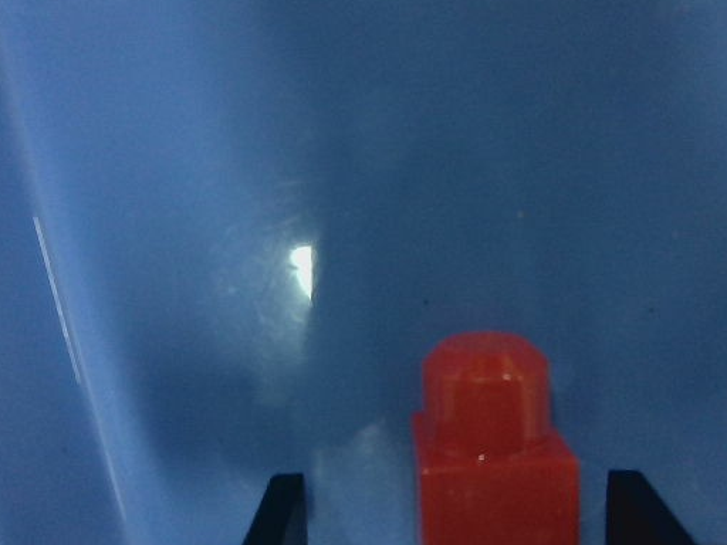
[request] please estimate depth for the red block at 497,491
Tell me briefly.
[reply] The range from the camera to the red block at 497,491 is 12.9 cm.
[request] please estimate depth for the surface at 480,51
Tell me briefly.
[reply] The range from the camera to the surface at 480,51 is 14.3 cm.
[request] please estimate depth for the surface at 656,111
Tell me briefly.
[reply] The range from the camera to the surface at 656,111 is 14.5 cm.
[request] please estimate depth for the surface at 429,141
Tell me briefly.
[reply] The range from the camera to the surface at 429,141 is 14.6 cm.
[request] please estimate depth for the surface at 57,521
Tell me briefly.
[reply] The range from the camera to the surface at 57,521 is 14.5 cm.
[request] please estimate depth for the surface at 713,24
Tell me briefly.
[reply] The range from the camera to the surface at 713,24 is 14.2 cm.
